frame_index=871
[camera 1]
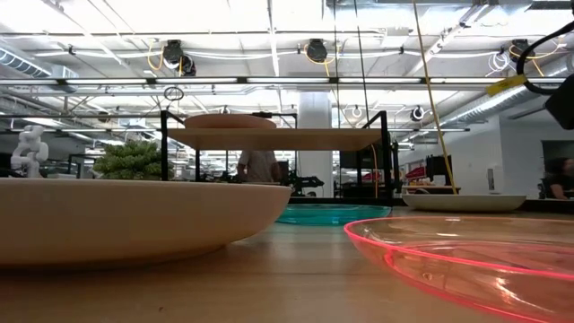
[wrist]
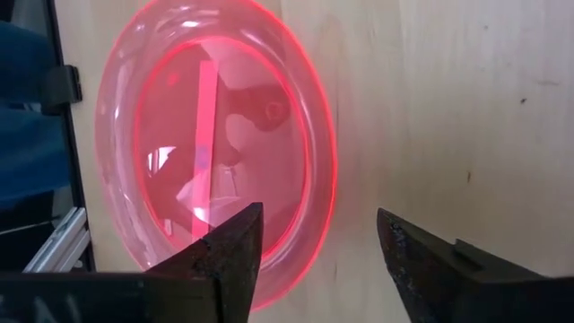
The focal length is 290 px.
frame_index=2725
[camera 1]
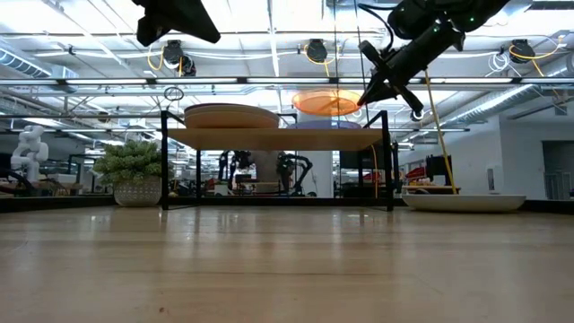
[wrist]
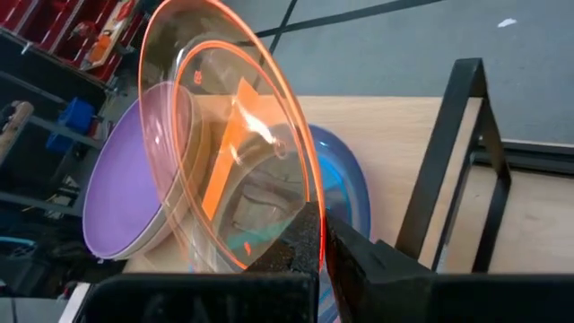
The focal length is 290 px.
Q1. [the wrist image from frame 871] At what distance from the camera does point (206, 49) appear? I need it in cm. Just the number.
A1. 14.6

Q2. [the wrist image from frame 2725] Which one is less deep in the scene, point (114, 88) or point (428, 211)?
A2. point (428, 211)

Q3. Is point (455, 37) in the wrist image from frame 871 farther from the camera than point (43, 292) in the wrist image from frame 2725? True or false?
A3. False

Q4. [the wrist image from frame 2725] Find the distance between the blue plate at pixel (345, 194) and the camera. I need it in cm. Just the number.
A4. 17.5

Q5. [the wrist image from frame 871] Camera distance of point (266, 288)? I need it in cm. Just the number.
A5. 14.5

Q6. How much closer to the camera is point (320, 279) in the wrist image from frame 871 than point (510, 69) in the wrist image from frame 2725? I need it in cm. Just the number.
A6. 95.2

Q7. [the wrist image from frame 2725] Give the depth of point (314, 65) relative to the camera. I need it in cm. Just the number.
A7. 181.6

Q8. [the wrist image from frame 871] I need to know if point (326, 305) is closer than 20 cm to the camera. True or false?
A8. True

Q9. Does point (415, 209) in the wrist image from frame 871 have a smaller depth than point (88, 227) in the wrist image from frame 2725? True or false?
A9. True

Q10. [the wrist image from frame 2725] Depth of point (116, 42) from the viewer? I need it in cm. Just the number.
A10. 246.6

